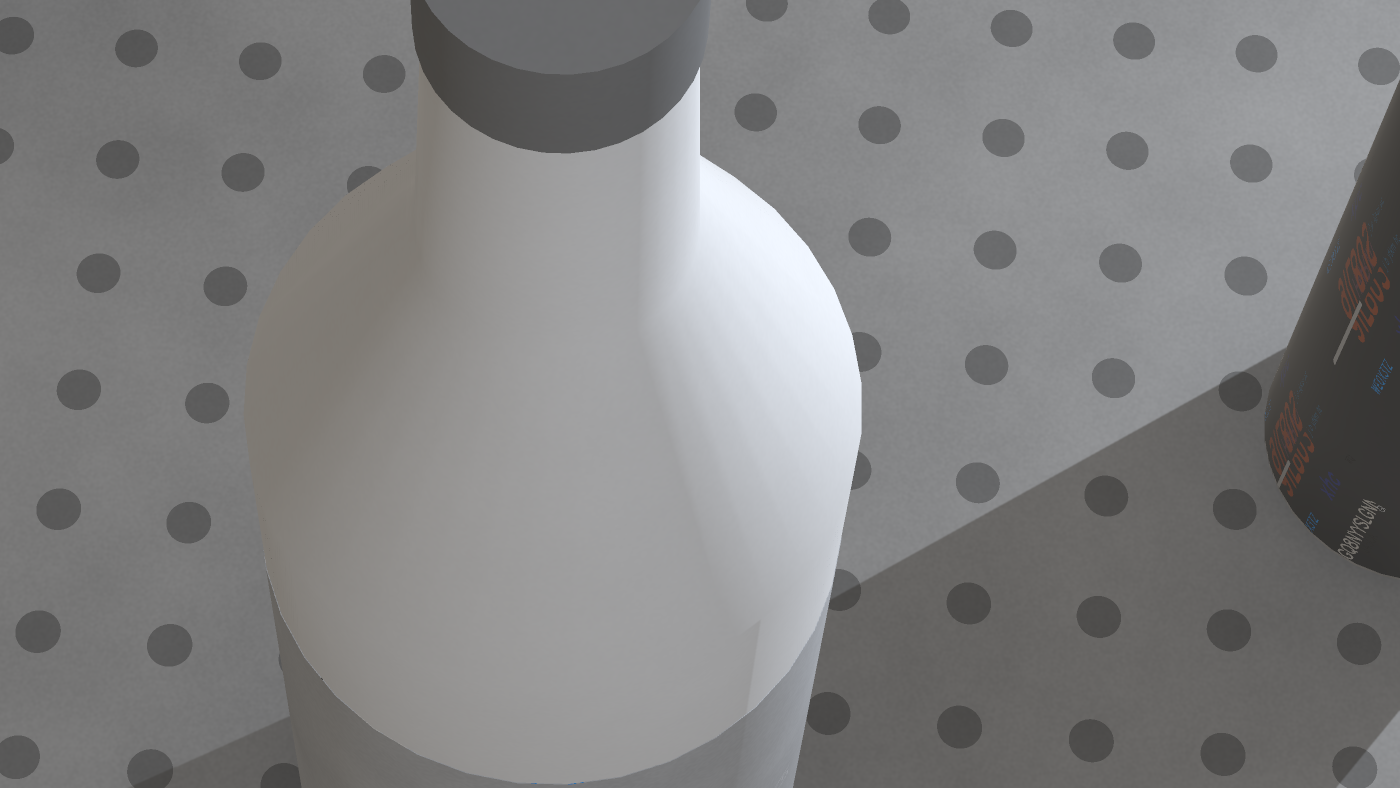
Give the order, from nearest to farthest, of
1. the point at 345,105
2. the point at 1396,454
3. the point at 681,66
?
1. the point at 681,66
2. the point at 1396,454
3. the point at 345,105

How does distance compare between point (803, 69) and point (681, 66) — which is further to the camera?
point (803, 69)

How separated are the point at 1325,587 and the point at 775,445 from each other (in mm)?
239

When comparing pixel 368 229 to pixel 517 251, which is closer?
pixel 517 251

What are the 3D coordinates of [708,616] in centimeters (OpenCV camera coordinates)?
(0.1, 2.6, 49.2)

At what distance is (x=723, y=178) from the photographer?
0.490 m

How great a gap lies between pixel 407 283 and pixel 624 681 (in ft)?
0.201

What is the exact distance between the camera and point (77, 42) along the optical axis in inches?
28.88

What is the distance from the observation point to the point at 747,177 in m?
0.728

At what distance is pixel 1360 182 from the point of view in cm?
63.0

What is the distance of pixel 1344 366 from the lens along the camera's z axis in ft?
2.138

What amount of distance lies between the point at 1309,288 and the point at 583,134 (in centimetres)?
33.7

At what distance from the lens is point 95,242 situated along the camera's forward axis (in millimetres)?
718

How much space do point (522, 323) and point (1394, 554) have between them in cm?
27.7

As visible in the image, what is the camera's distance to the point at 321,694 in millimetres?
538

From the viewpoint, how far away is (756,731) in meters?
0.543

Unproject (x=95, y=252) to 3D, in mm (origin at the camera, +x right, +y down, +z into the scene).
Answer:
(-105, -25, 718)

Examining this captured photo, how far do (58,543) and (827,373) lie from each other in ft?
0.771

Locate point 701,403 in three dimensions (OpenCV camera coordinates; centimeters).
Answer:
(0.0, 0.1, 47.0)

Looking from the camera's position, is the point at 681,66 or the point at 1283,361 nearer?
the point at 681,66

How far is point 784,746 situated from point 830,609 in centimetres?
12.7

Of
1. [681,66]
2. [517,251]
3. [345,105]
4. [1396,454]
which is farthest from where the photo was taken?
[345,105]

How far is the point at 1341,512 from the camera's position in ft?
2.252
